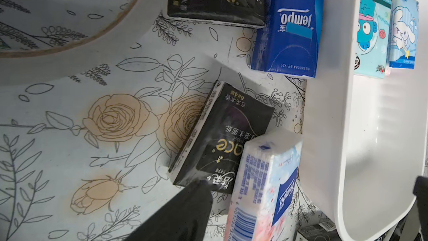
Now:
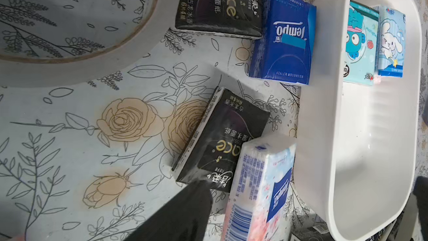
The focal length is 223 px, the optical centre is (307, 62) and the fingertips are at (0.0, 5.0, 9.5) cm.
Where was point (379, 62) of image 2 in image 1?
[391, 53]
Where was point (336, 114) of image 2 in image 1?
[346, 110]
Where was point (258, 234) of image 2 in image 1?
[262, 239]
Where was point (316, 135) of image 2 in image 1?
[324, 131]
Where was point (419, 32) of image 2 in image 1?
out of view
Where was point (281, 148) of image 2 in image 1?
[287, 147]
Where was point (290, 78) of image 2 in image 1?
[296, 71]
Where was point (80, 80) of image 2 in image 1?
[61, 75]
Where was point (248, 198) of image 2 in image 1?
[251, 202]
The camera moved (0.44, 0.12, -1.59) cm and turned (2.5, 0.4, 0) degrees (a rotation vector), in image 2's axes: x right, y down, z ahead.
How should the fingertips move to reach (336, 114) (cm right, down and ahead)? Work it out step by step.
In image 1: (346, 110)
Lens distortion: small
Without the rotation = (346, 110) rotated by (-2.5, -0.4, 0) degrees = (345, 120)
Disparity in x = 345 - 336 = 9 px, too small to triangulate
Depth: about 18.2 cm
Right of the camera: about 2.3 cm
Down from the camera: about 4.0 cm
Offset = (right, down, depth) - fingertips = (2.3, 4.0, 18.2) - (0.0, 5.0, 9.5) = (2.3, -1.0, 8.7) cm
Would the fingertips close on that exact spot? no
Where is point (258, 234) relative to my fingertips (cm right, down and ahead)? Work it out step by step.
In image 1: (262, 239)
Lens distortion: small
Without the rotation = (262, 239) rotated by (-2.5, -0.4, 0) degrees = (259, 256)
Disparity in y = 256 - 234 = 22 px
Pixels from centre = 256 - 62 = 194 px
Depth = (focal length * move down - pixels from centre * move ahead) / disparity = (223 * 0.12 - 194 * (-1.59)) / 22 = (26.76 - (-308.46)) / 22 = 335.22 / 22 = 15.2 cm
Right of the camera: about -3.4 cm
Down from the camera: about 11.0 cm
Offset = (right, down, depth) - fingertips = (-3.4, 11.0, 15.2) - (0.0, 5.0, 9.5) = (-3.4, 6.0, 5.7) cm
Would the fingertips close on that exact spot? no
